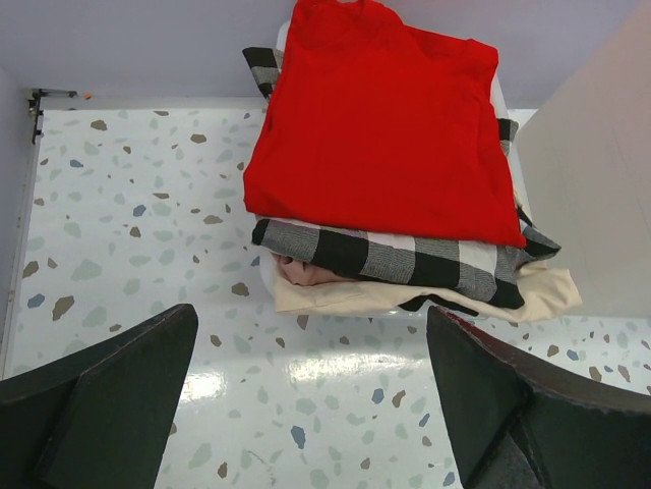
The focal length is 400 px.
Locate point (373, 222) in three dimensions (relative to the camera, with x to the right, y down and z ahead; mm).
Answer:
(34, -20, 322)

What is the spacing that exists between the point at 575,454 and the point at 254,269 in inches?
15.61

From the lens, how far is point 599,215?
0.41m

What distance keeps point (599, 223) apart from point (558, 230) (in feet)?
0.20

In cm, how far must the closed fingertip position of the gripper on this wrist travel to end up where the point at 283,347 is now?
27.7

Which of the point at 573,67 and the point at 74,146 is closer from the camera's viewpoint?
the point at 74,146

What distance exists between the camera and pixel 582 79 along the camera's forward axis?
0.45 m

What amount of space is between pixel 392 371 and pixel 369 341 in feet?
0.13

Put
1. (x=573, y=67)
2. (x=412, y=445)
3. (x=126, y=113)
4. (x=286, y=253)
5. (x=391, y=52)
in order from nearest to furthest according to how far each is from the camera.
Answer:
(x=286, y=253) → (x=412, y=445) → (x=391, y=52) → (x=126, y=113) → (x=573, y=67)

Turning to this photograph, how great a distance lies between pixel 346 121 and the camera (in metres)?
0.39

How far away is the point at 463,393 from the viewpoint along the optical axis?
108 millimetres

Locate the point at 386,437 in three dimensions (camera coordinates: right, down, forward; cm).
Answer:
(5.4, 18.9, 39.4)

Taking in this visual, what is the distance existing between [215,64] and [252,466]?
45.5 centimetres

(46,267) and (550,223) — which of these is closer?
(46,267)

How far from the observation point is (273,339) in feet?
1.35

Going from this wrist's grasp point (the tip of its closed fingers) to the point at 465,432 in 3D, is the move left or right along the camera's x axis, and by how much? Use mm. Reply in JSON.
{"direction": "right", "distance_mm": 44}

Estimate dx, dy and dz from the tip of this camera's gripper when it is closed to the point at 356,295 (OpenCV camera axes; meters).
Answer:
(0.028, 0.014, 0.166)

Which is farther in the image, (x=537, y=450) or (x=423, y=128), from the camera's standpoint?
(x=423, y=128)

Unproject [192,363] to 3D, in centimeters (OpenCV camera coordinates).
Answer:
(-13.7, 11.3, 38.9)

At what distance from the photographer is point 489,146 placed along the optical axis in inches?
15.96

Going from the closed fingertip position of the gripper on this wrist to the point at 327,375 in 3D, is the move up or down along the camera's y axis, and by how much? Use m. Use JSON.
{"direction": "down", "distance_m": 0.107}

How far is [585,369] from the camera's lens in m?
0.46

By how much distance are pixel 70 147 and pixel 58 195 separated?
2.51 inches

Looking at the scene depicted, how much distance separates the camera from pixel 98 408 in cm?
8.4

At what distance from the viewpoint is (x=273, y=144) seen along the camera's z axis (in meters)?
0.35

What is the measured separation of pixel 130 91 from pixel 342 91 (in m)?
0.29

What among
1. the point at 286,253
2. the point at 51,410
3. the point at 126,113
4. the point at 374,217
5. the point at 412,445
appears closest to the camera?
the point at 51,410
